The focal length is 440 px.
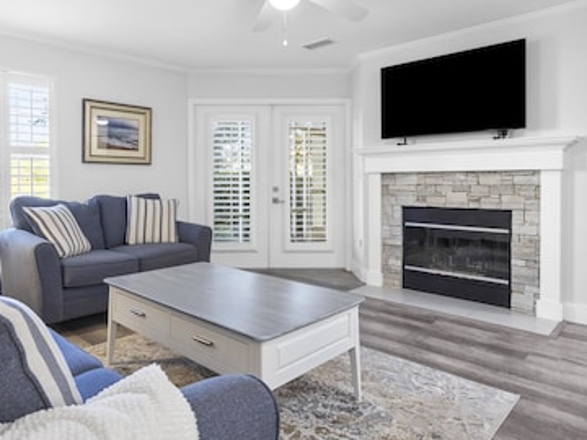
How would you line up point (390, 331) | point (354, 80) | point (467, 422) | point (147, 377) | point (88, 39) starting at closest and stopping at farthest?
point (147, 377) → point (467, 422) → point (390, 331) → point (88, 39) → point (354, 80)

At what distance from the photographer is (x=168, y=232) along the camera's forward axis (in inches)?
162

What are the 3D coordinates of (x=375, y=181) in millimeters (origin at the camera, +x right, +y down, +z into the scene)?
(804, -400, 4462)

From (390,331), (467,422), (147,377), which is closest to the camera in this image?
(147,377)

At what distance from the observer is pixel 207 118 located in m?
5.13

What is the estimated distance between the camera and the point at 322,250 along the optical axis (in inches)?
210

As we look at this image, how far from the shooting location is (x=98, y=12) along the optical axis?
3.18 metres

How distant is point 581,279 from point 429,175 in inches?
54.2

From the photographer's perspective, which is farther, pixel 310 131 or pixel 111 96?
pixel 310 131

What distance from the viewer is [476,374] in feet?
8.54

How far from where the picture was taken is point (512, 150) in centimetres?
360

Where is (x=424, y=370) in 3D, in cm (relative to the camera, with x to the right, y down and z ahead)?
(72, 82, 262)

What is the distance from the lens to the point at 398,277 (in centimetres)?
441

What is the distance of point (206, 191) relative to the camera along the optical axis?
5204 millimetres

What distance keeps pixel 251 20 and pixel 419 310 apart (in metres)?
2.71

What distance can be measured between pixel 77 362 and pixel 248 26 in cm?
298

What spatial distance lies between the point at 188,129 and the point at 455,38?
2968 mm

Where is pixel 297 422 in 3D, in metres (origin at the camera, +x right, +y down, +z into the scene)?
(0.01, 0.89, 2.06)

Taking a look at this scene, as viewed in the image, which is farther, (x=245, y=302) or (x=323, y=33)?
(x=323, y=33)

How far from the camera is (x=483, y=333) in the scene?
3.25 m

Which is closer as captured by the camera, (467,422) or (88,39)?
(467,422)

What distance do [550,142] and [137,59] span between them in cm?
388

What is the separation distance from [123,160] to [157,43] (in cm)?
126
